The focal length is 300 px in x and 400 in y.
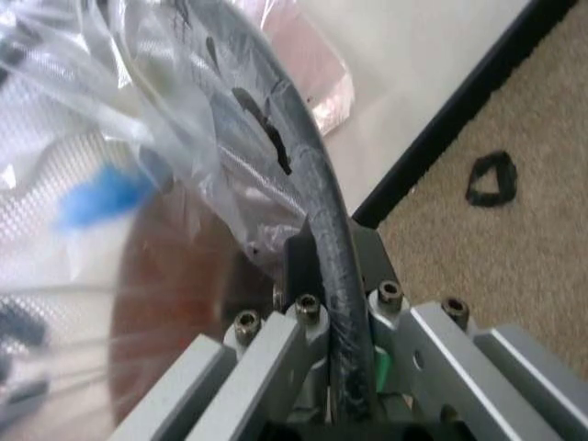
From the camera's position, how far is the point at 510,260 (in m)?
0.353

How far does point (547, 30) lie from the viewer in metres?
0.395

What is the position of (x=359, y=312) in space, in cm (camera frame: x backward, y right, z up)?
(-8.6, 2.0, -1.9)

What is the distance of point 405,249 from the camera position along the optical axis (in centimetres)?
47.2

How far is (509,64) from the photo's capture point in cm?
41.2

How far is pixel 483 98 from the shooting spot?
0.431 m

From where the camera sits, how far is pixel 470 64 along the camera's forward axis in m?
0.411

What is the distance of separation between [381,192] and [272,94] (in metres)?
0.427

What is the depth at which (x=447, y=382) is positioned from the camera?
0.067 m

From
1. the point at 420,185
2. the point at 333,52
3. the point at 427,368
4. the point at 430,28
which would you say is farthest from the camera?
the point at 420,185

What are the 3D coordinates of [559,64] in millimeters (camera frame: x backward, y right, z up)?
(-376, 343, 151)

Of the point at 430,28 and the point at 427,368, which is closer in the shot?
the point at 427,368

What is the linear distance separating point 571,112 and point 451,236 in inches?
6.67

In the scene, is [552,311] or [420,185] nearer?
[552,311]

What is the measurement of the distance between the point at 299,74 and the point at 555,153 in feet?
1.024

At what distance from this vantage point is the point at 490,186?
39.8cm

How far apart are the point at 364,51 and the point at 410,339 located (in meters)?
0.363

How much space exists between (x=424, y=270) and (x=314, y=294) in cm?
39.1

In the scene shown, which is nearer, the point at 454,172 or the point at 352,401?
the point at 352,401

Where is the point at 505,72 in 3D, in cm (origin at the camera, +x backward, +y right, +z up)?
(-41.6, 30.3, 16.0)

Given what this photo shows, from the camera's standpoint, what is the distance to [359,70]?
394 mm

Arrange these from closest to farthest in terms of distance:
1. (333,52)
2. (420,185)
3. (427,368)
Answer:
(427,368), (333,52), (420,185)

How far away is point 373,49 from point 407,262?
24.0 centimetres
